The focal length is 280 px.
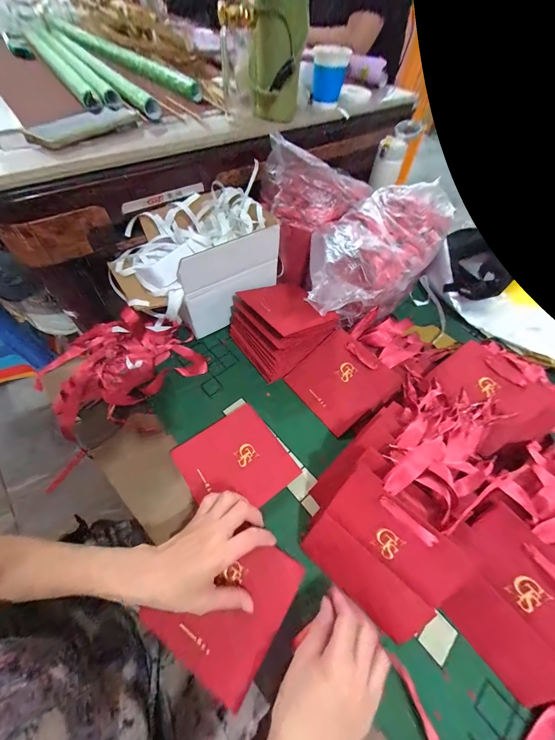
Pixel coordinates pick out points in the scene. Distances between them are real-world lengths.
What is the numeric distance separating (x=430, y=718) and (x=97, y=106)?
0.902m

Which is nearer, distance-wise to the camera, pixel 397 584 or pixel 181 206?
pixel 397 584

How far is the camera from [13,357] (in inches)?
33.62

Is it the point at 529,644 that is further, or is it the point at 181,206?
the point at 181,206

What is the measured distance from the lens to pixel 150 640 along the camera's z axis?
1.286ft

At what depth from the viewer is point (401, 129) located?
1.971 ft

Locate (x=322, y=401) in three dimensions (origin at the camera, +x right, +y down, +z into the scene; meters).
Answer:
(0.077, 0.054, 0.474)

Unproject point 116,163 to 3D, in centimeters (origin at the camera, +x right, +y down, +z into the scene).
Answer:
(-23.4, -30.0, 40.1)

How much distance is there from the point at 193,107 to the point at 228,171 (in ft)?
0.748

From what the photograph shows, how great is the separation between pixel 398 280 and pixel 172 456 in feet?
1.449

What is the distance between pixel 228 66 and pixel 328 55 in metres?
0.203

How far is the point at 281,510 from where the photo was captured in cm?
39.2

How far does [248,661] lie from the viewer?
30.1 centimetres

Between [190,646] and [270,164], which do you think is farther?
[270,164]

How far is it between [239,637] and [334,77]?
901 millimetres

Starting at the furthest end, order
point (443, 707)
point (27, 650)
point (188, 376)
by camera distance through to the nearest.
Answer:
point (188, 376), point (443, 707), point (27, 650)

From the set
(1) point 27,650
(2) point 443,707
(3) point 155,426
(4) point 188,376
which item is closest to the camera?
(1) point 27,650

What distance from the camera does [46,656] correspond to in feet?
0.861

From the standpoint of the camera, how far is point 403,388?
1.500 feet

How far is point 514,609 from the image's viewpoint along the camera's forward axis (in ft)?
0.979

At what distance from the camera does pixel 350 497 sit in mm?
338

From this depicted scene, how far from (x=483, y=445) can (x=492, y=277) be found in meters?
0.391

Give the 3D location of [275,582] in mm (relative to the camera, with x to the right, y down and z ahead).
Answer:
(-2, 248, 329)
